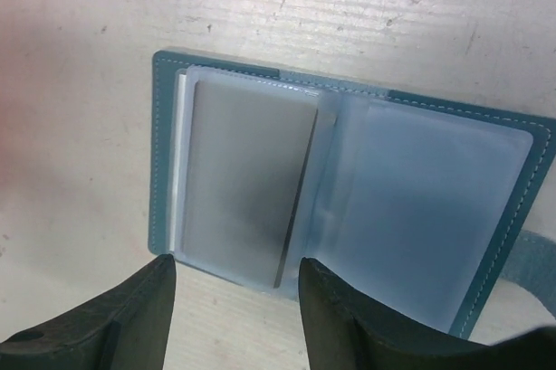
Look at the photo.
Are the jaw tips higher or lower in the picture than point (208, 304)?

higher

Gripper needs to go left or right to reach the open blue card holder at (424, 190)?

right

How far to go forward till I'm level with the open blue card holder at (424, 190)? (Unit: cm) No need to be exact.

approximately 2 cm

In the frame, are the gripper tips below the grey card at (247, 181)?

yes

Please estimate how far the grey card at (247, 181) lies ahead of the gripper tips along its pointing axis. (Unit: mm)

approximately 41 mm

